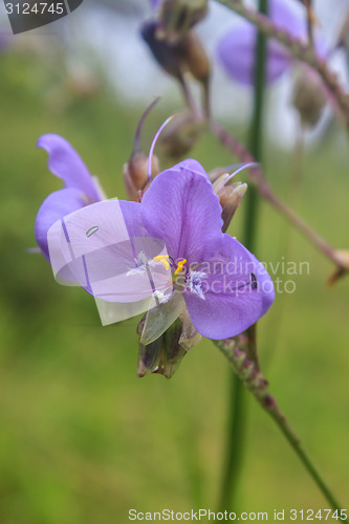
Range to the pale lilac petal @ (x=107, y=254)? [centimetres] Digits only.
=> 10.5
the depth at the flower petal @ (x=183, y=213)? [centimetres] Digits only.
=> 10.0
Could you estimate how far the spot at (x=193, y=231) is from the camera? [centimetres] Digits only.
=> 10.1
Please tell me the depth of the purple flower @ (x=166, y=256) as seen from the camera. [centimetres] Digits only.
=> 10.3
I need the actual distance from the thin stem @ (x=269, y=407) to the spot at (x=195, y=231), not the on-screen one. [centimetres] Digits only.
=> 2.8
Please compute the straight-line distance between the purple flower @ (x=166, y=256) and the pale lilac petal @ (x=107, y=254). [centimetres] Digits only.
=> 0.8
